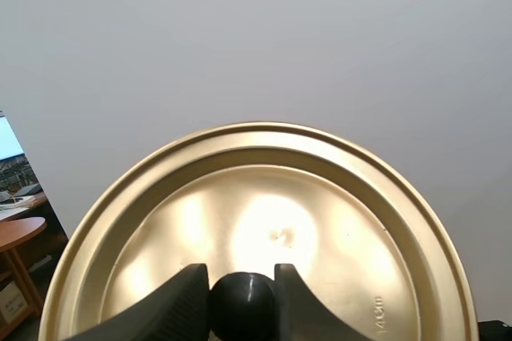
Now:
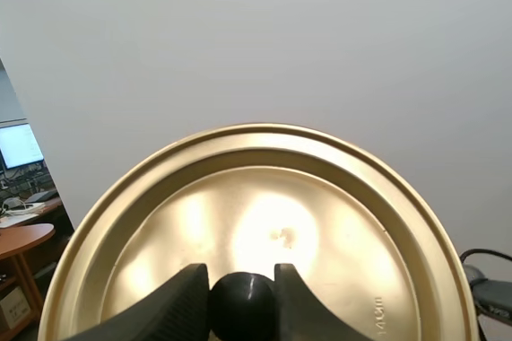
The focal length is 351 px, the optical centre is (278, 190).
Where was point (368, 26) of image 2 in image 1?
[362, 1]
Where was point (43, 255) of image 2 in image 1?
[36, 248]
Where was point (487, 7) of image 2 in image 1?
out of view
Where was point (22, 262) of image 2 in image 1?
[15, 256]
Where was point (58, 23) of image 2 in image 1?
[28, 6]
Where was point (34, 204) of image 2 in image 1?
[24, 197]
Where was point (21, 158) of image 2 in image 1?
[7, 151]
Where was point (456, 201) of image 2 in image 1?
[456, 183]
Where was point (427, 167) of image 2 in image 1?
[425, 149]
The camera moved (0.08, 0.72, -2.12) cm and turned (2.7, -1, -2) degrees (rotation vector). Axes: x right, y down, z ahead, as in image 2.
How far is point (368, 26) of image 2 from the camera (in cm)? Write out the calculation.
In image 1: (362, 1)
Lens distortion: small
Without the rotation = (362, 1) rotated by (-2.7, 1, 2) degrees = (373, 24)
Parallax in x = 373 − 368 = 5 px, too small to triangulate
Depth ≈ 50.1 cm
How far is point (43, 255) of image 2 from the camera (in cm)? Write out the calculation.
In image 1: (36, 248)
Lens distortion: small
Without the rotation = (36, 248) rotated by (-2.7, 1, 2) degrees = (41, 256)
Parallax in x = 41 − 43 = -2 px, too small to triangulate
Depth ≈ 289.1 cm
